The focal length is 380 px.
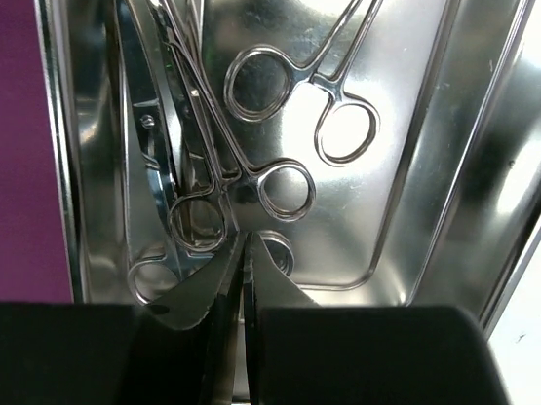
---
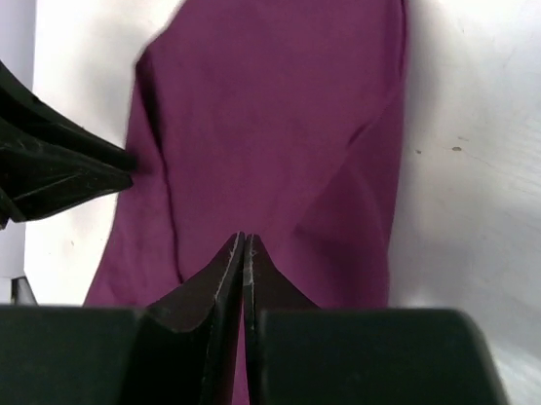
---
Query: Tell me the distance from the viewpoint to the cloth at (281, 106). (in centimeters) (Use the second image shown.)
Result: 20.3 cm
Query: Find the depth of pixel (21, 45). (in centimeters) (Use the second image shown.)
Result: 60.6 cm
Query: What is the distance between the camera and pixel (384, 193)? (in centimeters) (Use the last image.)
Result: 16.1 cm
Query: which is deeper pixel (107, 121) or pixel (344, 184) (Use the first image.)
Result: pixel (344, 184)
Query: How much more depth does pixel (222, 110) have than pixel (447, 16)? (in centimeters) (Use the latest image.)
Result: 9.9 cm
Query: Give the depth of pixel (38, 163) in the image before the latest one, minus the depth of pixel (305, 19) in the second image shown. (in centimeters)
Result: -3.6 cm
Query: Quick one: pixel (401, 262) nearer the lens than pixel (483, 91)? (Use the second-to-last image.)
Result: no
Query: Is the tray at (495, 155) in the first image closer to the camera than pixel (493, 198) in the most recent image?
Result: no
